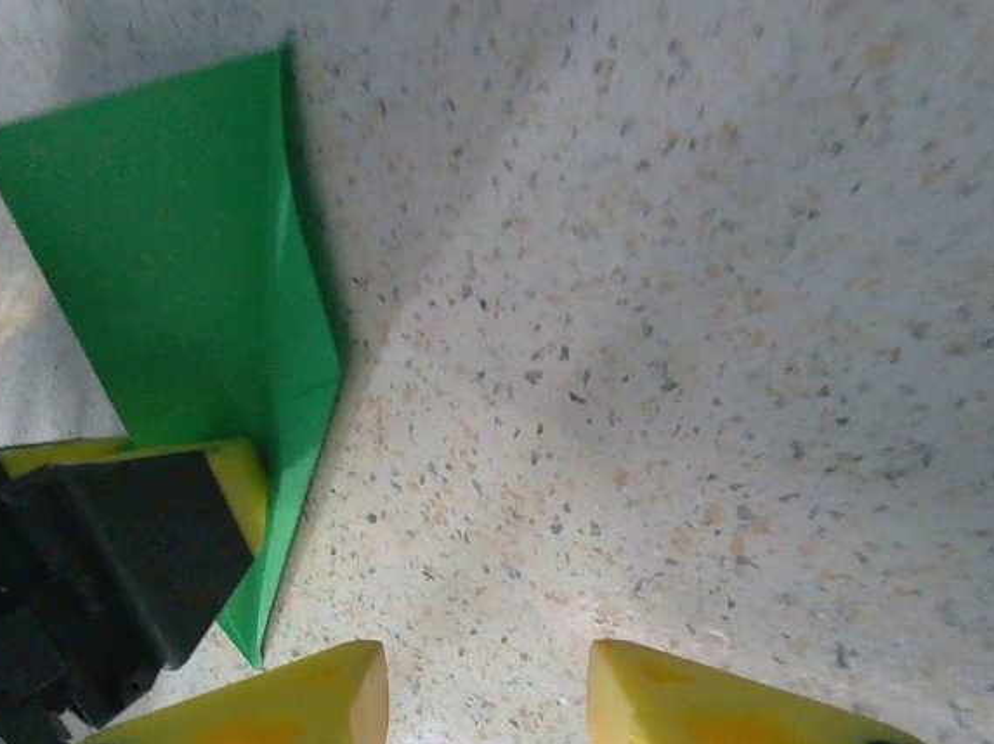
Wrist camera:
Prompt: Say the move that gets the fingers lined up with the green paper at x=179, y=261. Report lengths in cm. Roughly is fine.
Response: Left: 9 cm and up: 3 cm

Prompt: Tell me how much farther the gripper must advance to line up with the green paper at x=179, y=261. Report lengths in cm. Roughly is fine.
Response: About 14 cm

